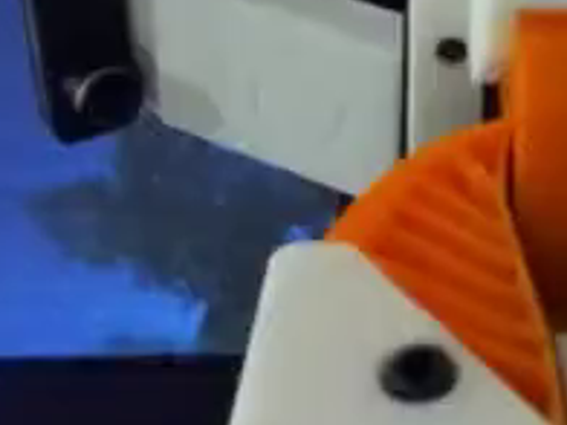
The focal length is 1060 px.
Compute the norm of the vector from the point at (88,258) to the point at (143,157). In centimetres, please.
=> approx 26.8 centimetres
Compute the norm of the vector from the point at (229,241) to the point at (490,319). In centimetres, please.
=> approx 252.8 centimetres
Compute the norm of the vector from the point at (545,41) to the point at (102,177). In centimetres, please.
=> approx 261.6 centimetres
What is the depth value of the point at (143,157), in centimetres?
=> Looks like 274.8 centimetres.
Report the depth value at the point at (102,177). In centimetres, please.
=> About 274.2 centimetres.
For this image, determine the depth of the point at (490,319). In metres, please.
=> I'd estimate 0.157 metres.
